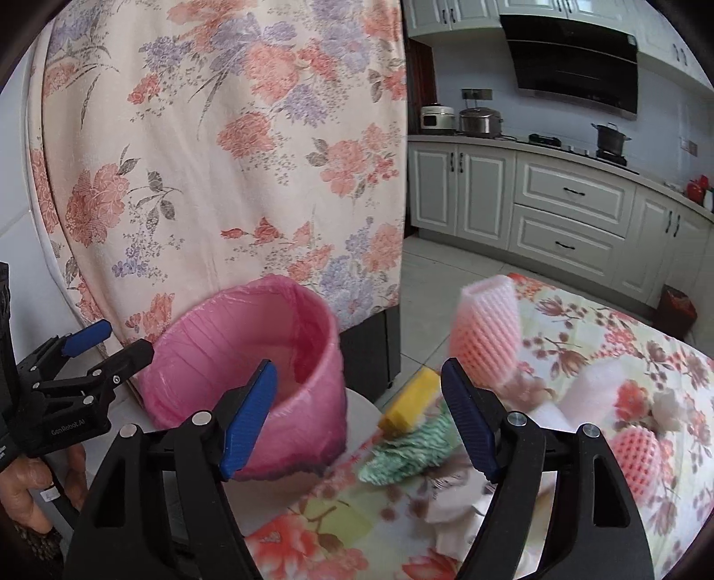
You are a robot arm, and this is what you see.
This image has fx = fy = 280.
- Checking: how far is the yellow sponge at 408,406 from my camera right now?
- The camera is 21.7 cm from the yellow sponge at 408,406.
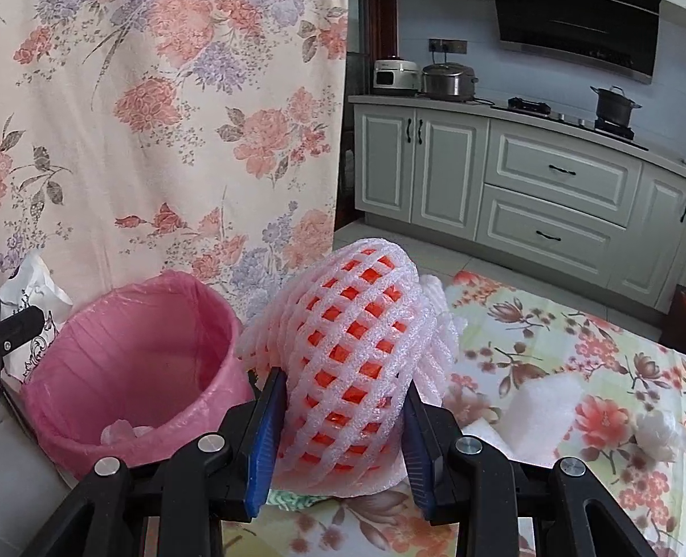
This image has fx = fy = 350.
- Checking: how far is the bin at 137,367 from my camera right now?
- The camera is 39.7 cm from the bin at 137,367.
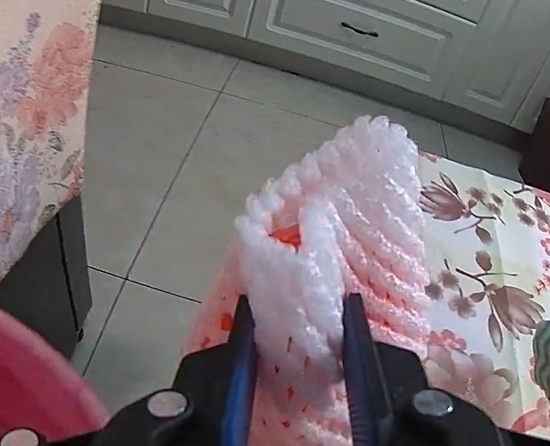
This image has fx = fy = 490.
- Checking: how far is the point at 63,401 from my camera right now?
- The camera is 17.2 cm from the point at 63,401.
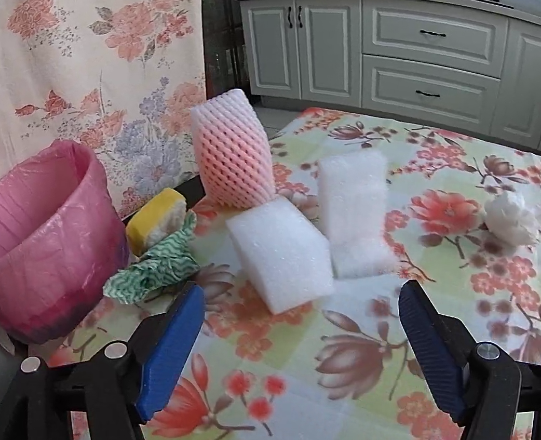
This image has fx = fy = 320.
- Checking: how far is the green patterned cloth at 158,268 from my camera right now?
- The camera is 25.6 cm from the green patterned cloth at 158,268.
